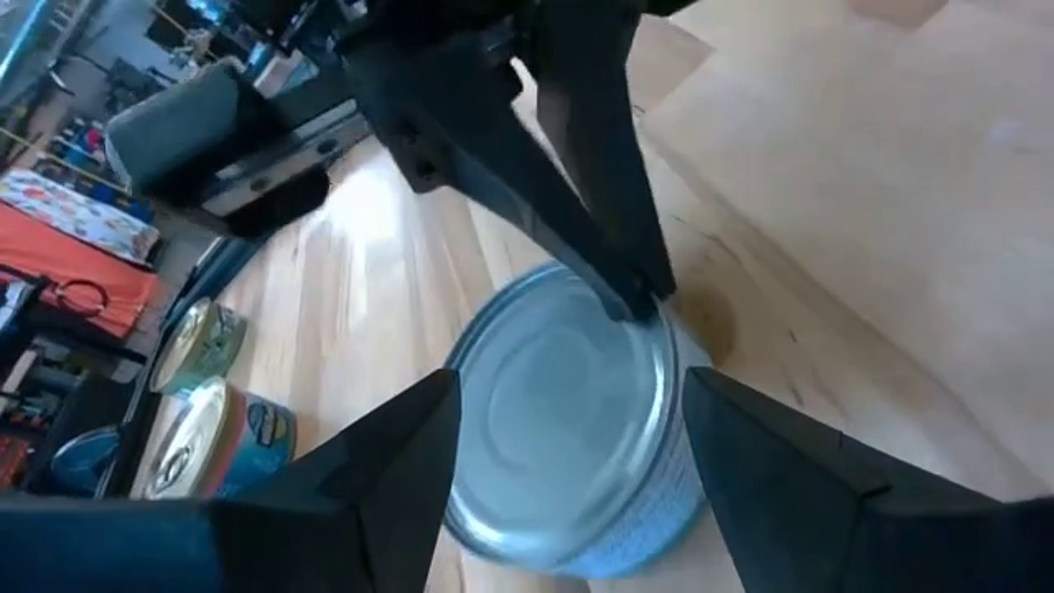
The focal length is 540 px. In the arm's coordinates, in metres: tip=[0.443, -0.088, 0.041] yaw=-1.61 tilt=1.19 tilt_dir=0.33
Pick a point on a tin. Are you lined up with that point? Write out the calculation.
Tin: at (577, 491)
Where the gripper would land if it went straight down: (656, 442)
Offset right in the image ≈ -0.024 m
Offset up in the image ≈ -0.006 m
Image right, in the arm's axes = (cos(yaw), sin(yaw)) = (cos(-1.61), sin(-1.61)) = (-0.039, -0.999)
Image up, in the arm's axes = (-sin(yaw), cos(yaw)) = (0.999, -0.039)
Move = offset right × image right + offset up × image up = -0.024 × (-0.039, -0.999) + (-0.006) × (0.999, -0.039) = (-0.005, 0.024) m
Target = tip + move = (0.443, -0.088) + (-0.005, 0.024) = (0.438, -0.064) m
Length of the move = √((-0.005)² + 0.024²) = 0.025 m
Lined up (within 0.02 m)? 0.025 ≥ 0.02, so no
